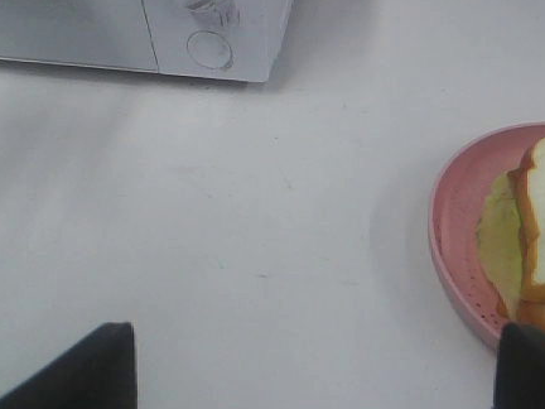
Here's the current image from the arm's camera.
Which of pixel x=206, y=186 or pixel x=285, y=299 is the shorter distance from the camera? pixel x=285, y=299
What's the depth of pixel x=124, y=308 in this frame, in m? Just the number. 0.413
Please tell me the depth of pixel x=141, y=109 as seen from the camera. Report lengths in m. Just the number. 0.535
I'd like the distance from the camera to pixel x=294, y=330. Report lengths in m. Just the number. 0.397
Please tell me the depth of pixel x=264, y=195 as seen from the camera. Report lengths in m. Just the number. 0.470
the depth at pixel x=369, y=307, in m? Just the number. 0.405
